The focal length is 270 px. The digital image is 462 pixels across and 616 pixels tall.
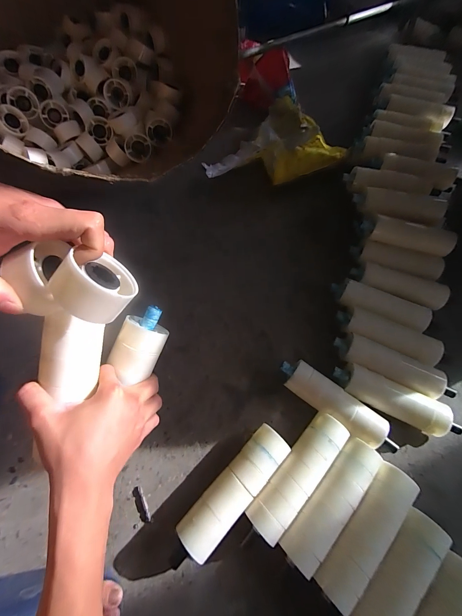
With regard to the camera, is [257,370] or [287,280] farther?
[287,280]

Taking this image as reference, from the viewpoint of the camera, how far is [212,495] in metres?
0.442

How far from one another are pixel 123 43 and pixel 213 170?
1.176 ft

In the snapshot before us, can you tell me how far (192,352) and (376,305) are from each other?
1.336 feet

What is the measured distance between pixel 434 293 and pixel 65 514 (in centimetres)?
73.9

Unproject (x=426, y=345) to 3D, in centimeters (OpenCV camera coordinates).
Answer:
(38.4, 7.1, 58.2)

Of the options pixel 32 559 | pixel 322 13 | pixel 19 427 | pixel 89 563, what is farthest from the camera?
pixel 322 13

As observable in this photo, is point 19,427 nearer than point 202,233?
Yes

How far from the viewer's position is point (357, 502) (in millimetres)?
456

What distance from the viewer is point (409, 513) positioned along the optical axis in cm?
47.4

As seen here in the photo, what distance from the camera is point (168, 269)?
0.645 m

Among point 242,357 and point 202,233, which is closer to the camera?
point 242,357

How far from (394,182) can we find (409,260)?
0.692 feet

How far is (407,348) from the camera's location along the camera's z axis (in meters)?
0.575

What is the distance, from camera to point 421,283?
642 millimetres

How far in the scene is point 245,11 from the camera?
101.3 centimetres

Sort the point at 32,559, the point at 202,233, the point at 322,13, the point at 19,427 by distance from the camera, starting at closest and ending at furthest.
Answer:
1. the point at 32,559
2. the point at 19,427
3. the point at 202,233
4. the point at 322,13

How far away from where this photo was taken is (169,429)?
52.8cm

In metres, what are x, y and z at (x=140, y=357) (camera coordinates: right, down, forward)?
(-0.114, 0.060, 0.336)

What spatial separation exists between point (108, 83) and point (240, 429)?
2.691ft

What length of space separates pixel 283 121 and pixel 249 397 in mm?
844

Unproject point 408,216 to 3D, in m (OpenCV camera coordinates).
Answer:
(0.423, -0.224, 0.687)

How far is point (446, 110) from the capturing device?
0.822m
